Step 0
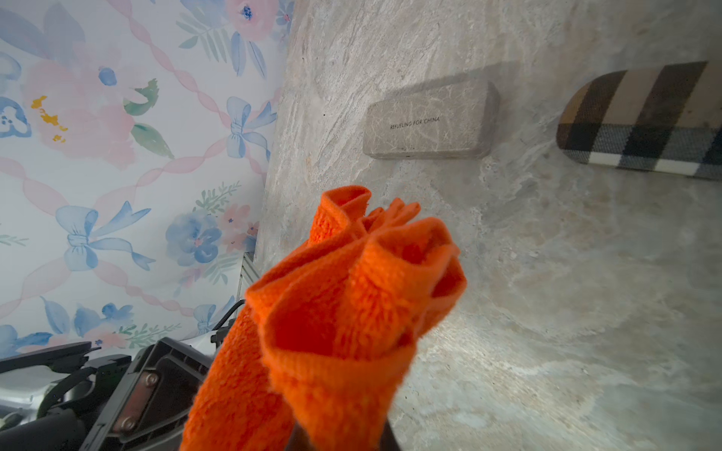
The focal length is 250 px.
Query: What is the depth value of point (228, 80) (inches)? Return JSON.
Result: {"answer_in": 24.5}
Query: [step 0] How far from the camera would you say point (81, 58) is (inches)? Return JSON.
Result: {"answer_in": 18.4}
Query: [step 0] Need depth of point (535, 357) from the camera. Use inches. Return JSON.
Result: {"answer_in": 9.1}
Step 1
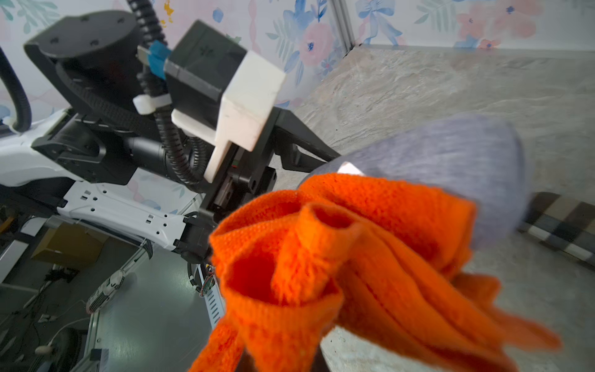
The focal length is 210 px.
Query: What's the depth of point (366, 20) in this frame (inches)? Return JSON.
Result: {"answer_in": 26.5}
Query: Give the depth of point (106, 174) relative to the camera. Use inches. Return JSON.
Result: {"answer_in": 8.1}
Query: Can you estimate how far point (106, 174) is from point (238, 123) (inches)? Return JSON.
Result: {"answer_in": 7.6}
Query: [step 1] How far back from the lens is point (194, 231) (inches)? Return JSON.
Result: {"answer_in": 17.8}
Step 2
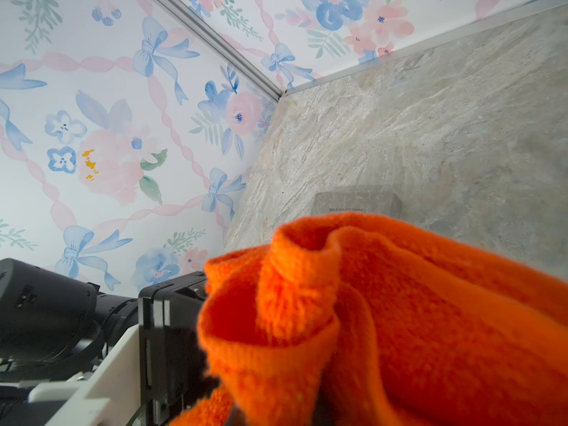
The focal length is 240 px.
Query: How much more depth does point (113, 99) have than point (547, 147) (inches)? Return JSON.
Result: {"answer_in": 13.7}
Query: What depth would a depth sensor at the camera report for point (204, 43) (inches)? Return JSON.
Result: {"answer_in": 28.4}
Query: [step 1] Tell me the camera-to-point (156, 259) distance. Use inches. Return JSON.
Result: {"answer_in": 27.0}
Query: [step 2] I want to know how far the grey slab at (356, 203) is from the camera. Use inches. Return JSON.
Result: {"answer_in": 15.7}
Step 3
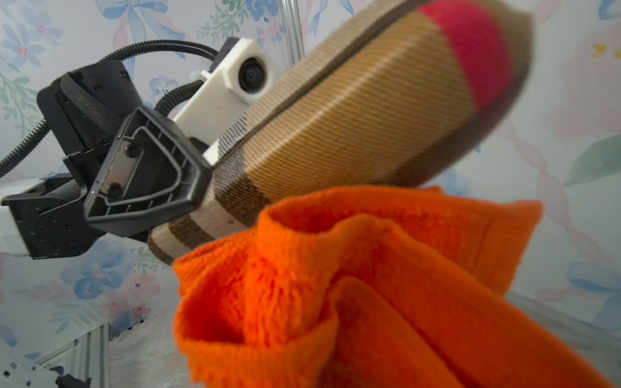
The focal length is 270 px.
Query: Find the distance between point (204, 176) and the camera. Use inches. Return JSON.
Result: {"answer_in": 3.9}
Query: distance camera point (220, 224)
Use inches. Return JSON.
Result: {"answer_in": 4.1}
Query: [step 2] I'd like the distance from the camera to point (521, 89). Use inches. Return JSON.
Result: {"answer_in": 12.2}
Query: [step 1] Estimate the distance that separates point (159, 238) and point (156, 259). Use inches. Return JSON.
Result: {"answer_in": 13.9}
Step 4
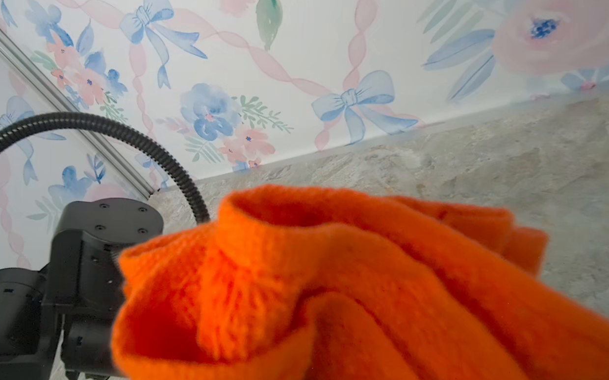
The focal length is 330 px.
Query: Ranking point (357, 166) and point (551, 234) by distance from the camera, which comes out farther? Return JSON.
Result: {"answer": "point (357, 166)"}
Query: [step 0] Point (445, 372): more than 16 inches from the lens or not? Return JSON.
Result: {"answer": false}
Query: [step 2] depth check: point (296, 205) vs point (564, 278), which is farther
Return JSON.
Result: {"answer": "point (296, 205)"}
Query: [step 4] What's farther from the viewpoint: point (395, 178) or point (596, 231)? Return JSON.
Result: {"answer": "point (395, 178)"}
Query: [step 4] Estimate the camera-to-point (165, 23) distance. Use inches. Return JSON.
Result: {"answer_in": 22.3}
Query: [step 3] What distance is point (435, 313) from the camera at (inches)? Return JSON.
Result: {"answer_in": 3.1}
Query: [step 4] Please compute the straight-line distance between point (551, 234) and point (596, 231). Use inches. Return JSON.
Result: {"answer_in": 1.3}
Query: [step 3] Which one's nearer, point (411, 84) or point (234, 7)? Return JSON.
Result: {"answer": "point (411, 84)"}
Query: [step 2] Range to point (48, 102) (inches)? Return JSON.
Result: {"answer_in": 21.6}
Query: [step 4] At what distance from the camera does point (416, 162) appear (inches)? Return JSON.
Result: {"answer_in": 21.6}
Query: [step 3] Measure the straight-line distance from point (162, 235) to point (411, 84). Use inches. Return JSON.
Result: {"answer_in": 4.2}
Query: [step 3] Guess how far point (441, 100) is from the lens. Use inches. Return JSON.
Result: {"answer_in": 2.6}
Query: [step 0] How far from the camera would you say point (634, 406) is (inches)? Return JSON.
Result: {"answer_in": 7.3}
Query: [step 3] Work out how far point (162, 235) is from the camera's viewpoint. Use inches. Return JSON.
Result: {"answer_in": 4.3}
